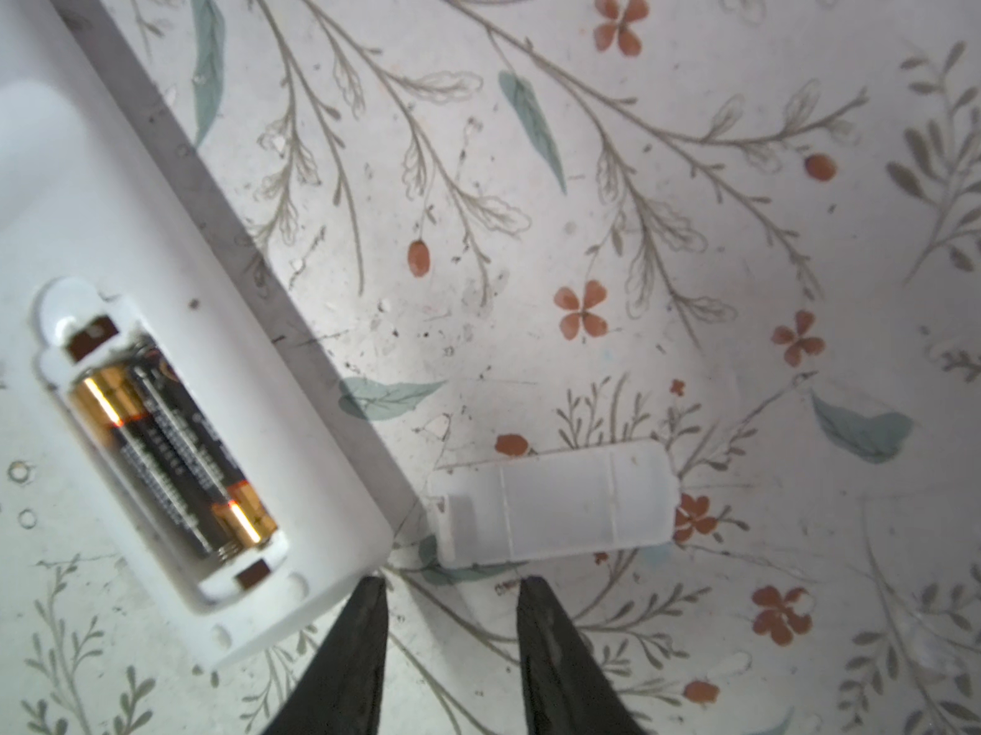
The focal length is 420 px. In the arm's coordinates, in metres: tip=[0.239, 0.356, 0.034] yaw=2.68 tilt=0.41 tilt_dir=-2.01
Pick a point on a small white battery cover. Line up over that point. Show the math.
Small white battery cover: at (554, 504)
Spot straight below the gripper: (448, 564)
Gap right in the picture ≈ 0.028 m
Gap up in the picture ≈ 0.015 m
Picture right, in the arm's axes = (cos(yaw), sin(yaw)) = (cos(2.68), sin(2.68)) = (-0.895, 0.445)
Picture up, in the arm's axes = (-sin(yaw), cos(yaw)) = (-0.445, -0.895)
Move = gap right × picture right + gap up × picture up = 0.028 × (-0.895, 0.445) + 0.015 × (-0.445, -0.895) = (-0.032, -0.001) m
Target = tip + move = (0.239, 0.356) + (-0.032, -0.001) = (0.207, 0.355) m
Distance to move = √((-0.032)² + (-0.001)²) = 0.032 m
Already lined up (within 0.02 m)? 0.032 ≥ 0.02, so no
